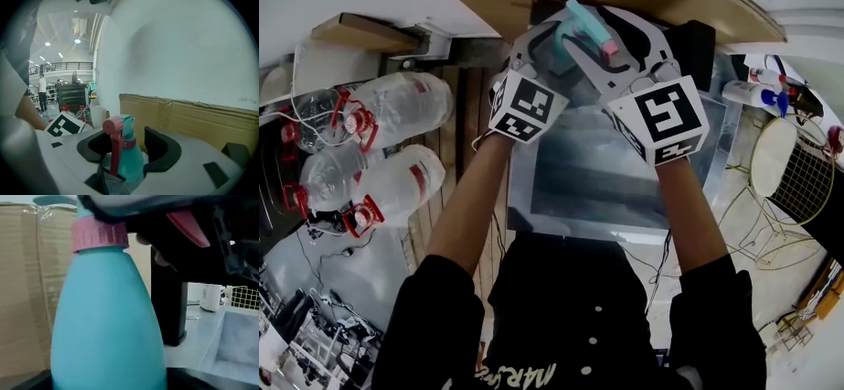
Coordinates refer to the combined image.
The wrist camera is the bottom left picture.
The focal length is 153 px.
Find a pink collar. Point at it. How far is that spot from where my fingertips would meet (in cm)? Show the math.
Where the fingertips would meet: pixel (120, 366), depth ≈ 11.0 cm
Pink collar: pixel (97, 234), depth ≈ 6.5 cm
Forward = object depth − fingertip depth = 6.5 − 11.0 = -4.5 cm
Right of the fingertips ≈ -1.3 cm
Down from the fingertips ≈ -8.0 cm
Distance = √(forward² + right² + down²) = √((-4.5)² + (-1.3)² + (-8.0)²) = 9.3 cm
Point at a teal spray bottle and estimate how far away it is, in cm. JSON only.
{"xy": [107, 362], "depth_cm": 6.1}
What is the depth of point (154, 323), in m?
0.071
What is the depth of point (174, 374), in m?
0.071
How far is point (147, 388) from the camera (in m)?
0.065
